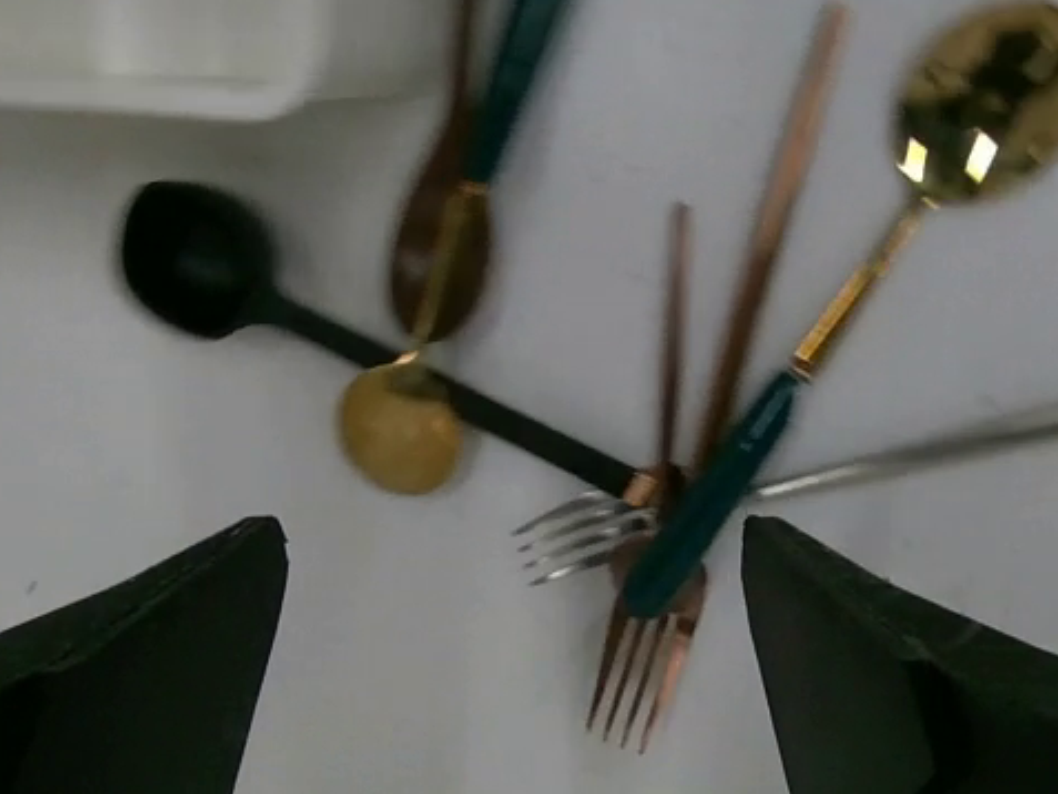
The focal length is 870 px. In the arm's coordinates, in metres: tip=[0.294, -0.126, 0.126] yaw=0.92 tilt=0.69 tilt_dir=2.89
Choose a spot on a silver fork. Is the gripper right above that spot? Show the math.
Silver fork: pixel (575, 535)
Where the gripper would land: (639, 401)
Offset right in the image ≈ -0.019 m
Offset up in the image ≈ -0.043 m
Image right, in the arm's axes = (cos(yaw), sin(yaw)) = (cos(0.92), sin(0.92)) = (0.606, 0.796)
Image up, in the arm's axes = (-sin(yaw), cos(yaw)) = (-0.796, 0.606)
Move = offset right · image right + offset up · image up = -0.019 · (0.606, 0.796) + (-0.043) · (-0.796, 0.606) = (0.023, -0.041) m
Goal = tip + move = (0.294, -0.126) + (0.023, -0.041) = (0.317, -0.167) m
Length of the move = √(0.023² + (-0.041)²) = 0.047 m
Lined up (within 0.02 m)? 0.047 ≥ 0.02, so no
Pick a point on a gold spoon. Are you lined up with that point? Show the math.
Gold spoon: pixel (994, 98)
Where the gripper would land: (639, 401)
Offset right in the image ≈ 0.085 m
Offset up in the image ≈ 0.080 m
Image right, in the arm's axes = (cos(yaw), sin(yaw)) = (cos(0.92), sin(0.92)) = (0.606, 0.796)
Image up, in the arm's axes = (-sin(yaw), cos(yaw)) = (-0.796, 0.606)
Move = offset right · image right + offset up · image up = 0.085 · (0.606, 0.796) + 0.080 · (-0.796, 0.606) = (-0.012, 0.116) m
Goal = tip + move = (0.294, -0.126) + (-0.012, 0.116) = (0.282, -0.010) m
Length of the move = √((-0.012)² + 0.116²) = 0.117 m
Lined up (within 0.02 m)? 0.117 ≥ 0.02, so no
